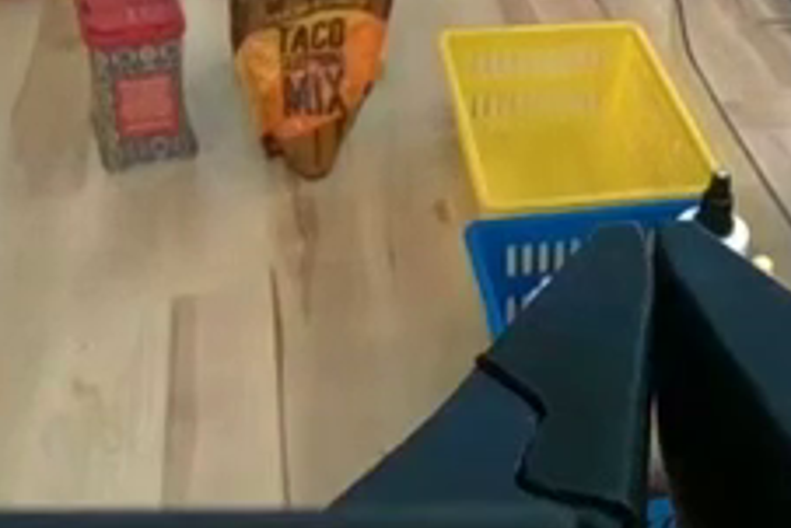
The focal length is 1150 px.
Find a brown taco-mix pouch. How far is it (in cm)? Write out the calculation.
Position in the image: (309, 12)
Edges: (240, 74), (380, 67)
Span in pixels = sqrt((380 - 240)**2 + (74 - 67)**2) = 140 px
Physical span ~ 6.8 cm
Distance = focal length * physical span / span in pixels = 1150 * 6.8 / 140 = 55.9 cm
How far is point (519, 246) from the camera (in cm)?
47.8
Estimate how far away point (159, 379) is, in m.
0.466
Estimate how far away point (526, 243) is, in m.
0.479
